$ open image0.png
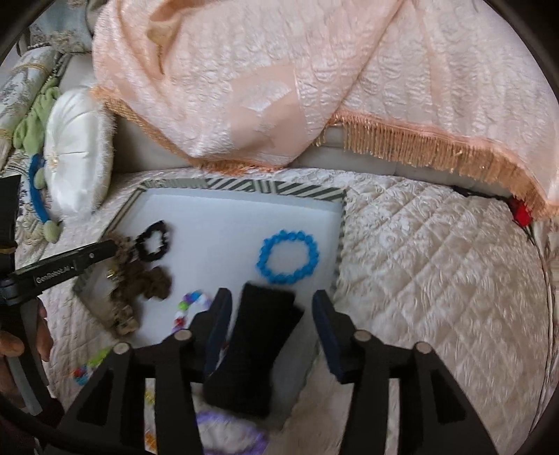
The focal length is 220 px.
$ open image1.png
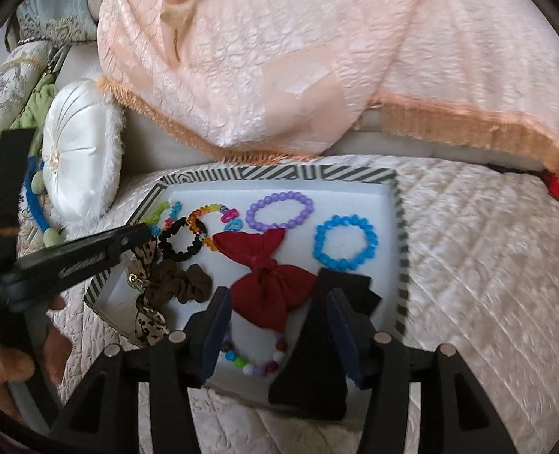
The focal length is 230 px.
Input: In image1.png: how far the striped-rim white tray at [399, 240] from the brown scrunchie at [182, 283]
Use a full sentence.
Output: The distance of the striped-rim white tray at [399, 240] from the brown scrunchie at [182, 283] is about 7.7 inches.
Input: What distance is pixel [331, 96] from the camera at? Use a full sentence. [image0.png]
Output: The estimated depth of pixel [331, 96] from the camera is 7.4 inches.
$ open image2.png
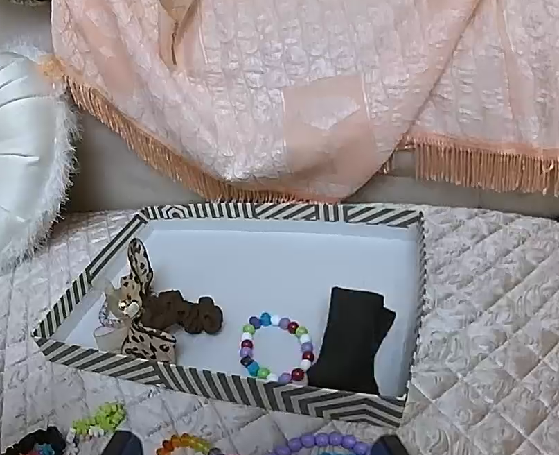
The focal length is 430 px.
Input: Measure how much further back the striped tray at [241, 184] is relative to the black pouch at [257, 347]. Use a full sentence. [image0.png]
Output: Depth-wise, the striped tray at [241, 184] exceeds the black pouch at [257, 347] by 4.5 inches.
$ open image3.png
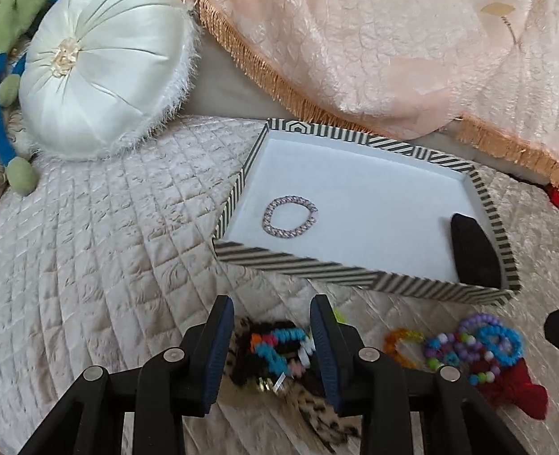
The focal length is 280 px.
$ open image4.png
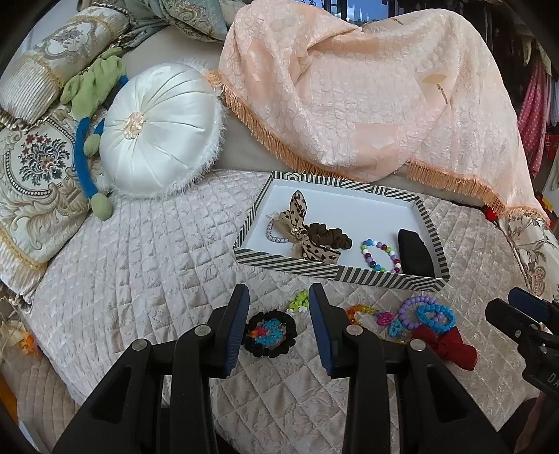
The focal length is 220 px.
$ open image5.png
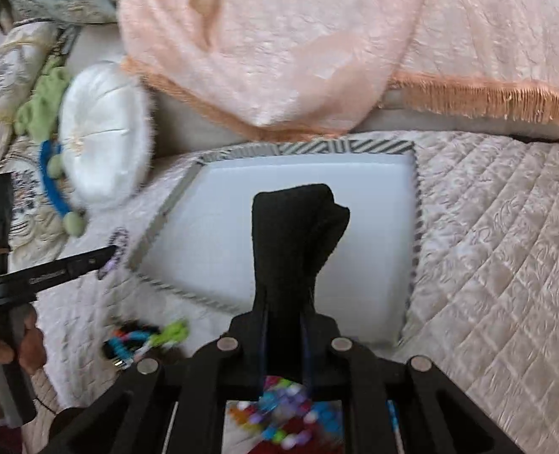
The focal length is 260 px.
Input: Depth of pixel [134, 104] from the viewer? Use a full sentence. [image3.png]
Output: Pixel [134, 104] sits 13.0 inches from the camera.
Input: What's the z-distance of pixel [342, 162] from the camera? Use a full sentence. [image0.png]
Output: The picture puts pixel [342, 162] at a depth of 10.8 inches.
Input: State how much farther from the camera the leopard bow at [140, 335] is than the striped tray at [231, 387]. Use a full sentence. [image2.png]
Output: Along the viewing axis, the leopard bow at [140, 335] lies beyond the striped tray at [231, 387] by 2.3 inches.
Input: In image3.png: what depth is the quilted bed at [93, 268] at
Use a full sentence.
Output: Relative to the camera, the quilted bed at [93, 268] sits at a depth of 9.6 inches.
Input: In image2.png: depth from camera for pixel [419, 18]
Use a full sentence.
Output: From the lens, pixel [419, 18] is about 15.9 inches away.
